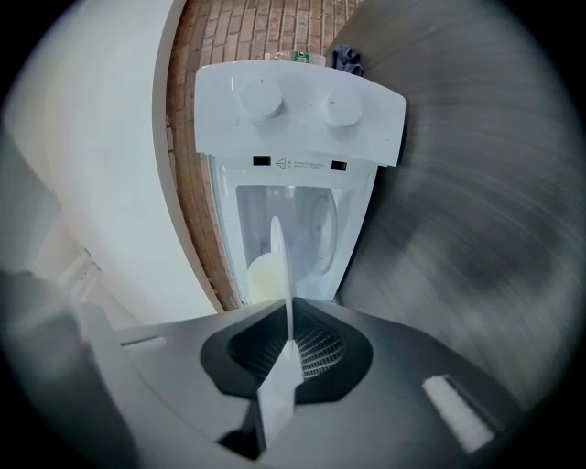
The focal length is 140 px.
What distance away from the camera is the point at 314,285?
368 mm

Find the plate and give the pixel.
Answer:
(280, 267)

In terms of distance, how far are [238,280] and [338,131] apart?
0.979 ft

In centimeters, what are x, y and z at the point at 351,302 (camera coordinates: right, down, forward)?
(13.2, 16.0, 28.3)

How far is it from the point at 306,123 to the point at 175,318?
1887 millimetres

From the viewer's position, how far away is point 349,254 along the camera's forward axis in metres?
0.265

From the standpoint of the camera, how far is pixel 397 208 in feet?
0.553

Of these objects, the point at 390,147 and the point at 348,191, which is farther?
the point at 348,191

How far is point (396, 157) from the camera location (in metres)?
0.141

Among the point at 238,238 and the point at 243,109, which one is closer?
the point at 243,109

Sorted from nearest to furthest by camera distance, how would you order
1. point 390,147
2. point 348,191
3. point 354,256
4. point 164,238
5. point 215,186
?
point 390,147
point 215,186
point 348,191
point 354,256
point 164,238

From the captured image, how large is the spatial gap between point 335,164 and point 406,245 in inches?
5.70

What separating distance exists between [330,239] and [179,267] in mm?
902

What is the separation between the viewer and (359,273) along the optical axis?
0.855 feet

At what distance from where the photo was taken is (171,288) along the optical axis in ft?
2.600

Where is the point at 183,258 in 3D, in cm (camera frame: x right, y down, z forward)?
(-62.6, 14.9, 66.2)

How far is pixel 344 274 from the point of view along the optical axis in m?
0.320

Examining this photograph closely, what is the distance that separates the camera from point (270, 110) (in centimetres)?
10.2
